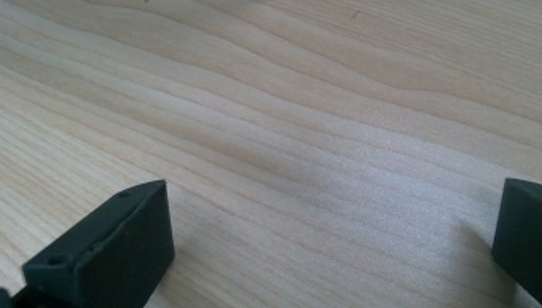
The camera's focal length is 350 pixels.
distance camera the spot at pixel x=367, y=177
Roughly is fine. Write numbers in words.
one hundred seven millimetres
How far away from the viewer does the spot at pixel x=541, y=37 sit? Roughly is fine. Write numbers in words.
one hundred thirty-two millimetres
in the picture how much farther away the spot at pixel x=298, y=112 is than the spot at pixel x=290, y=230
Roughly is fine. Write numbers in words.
twenty-one millimetres
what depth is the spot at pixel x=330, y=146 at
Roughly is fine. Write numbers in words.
one hundred fifteen millimetres
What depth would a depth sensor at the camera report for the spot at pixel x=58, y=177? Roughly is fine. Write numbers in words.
one hundred eighteen millimetres
